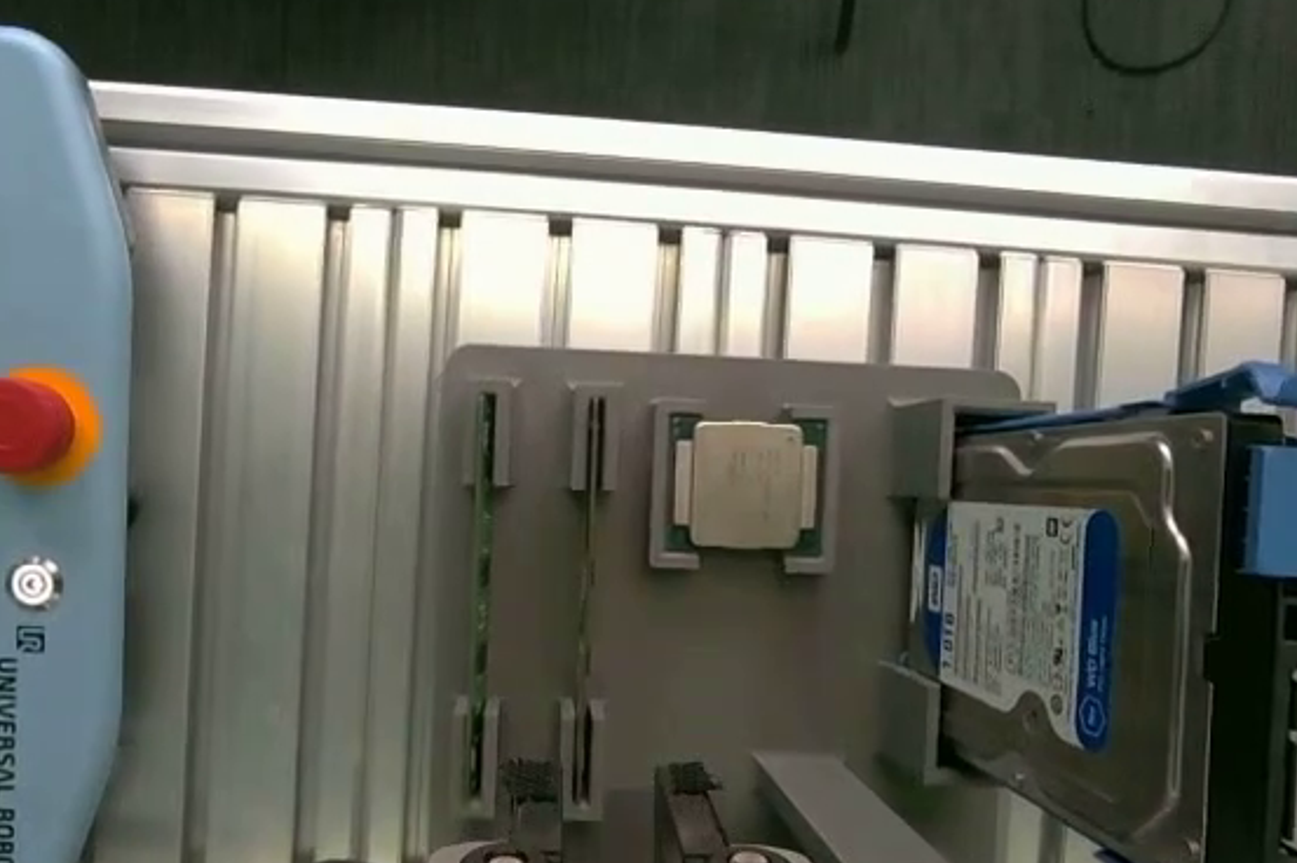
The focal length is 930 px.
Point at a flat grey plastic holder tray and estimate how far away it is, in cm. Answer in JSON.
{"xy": [770, 688], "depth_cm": 33.3}
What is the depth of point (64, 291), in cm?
28.5
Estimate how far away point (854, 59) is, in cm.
120.6
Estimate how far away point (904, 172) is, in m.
0.339
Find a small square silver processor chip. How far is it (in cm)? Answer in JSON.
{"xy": [744, 484], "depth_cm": 31.7}
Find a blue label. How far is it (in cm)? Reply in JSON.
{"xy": [1051, 653], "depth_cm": 24.0}
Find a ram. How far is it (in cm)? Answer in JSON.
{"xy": [587, 599], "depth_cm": 32.5}
